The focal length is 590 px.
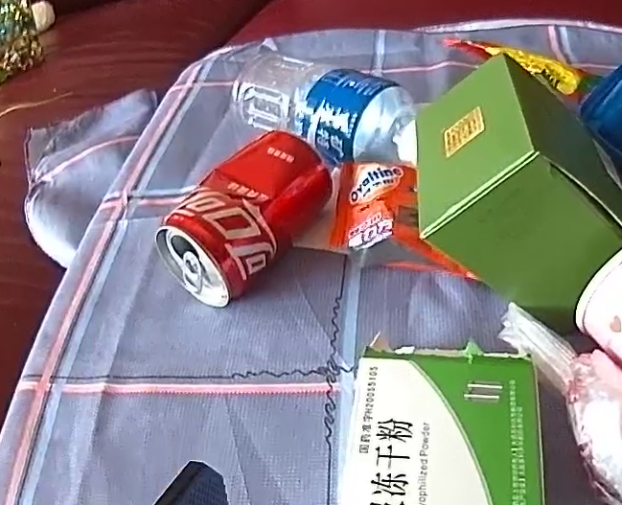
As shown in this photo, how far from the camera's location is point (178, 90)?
520 mm

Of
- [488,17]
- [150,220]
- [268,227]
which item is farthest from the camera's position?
[488,17]

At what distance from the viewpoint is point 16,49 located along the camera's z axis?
71.1 centimetres

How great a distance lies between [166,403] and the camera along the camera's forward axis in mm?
281

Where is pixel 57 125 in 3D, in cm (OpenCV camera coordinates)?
(-28.1, -13.9, 58.7)

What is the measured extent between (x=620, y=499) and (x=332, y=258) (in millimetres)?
203

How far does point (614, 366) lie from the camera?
20.9 centimetres

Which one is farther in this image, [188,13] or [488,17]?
[188,13]

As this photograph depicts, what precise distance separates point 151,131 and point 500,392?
368 mm

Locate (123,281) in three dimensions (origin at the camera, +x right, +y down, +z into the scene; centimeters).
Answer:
(-11.7, 1.5, 35.0)

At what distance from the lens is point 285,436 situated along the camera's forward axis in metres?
0.255

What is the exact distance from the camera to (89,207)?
465mm

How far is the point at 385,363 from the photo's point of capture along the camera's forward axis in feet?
0.762

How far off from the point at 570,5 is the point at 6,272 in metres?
0.766

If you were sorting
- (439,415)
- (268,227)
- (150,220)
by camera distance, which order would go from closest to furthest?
(439,415)
(268,227)
(150,220)

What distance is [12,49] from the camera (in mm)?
706

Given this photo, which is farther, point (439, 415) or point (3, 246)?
point (3, 246)

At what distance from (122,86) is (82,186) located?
20.1cm

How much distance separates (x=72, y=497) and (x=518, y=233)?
237 mm

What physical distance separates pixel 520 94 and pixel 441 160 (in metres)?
0.045

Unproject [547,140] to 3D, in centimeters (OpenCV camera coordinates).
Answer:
(9.2, -4.6, 21.7)

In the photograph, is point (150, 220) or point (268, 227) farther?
point (150, 220)

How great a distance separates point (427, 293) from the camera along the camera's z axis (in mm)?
300
